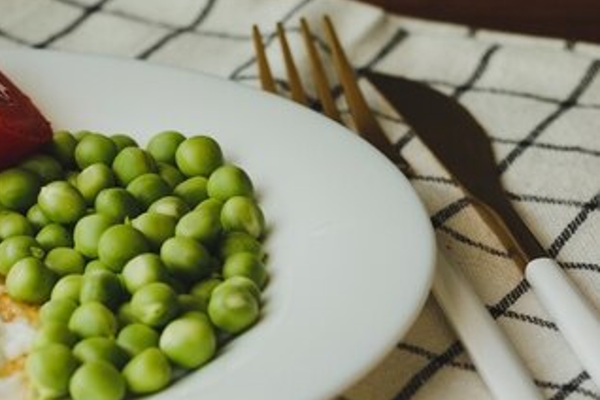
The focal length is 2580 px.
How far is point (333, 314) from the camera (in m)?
0.479
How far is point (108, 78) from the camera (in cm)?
58.8
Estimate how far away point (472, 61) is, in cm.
63.7
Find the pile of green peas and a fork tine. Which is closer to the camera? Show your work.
Pile of green peas: pixel (119, 259), depth ≈ 52.0 cm
Fork tine: pixel (357, 97), depth ≈ 59.9 cm
Comparison: 52.0 < 59.9
Answer: pile of green peas
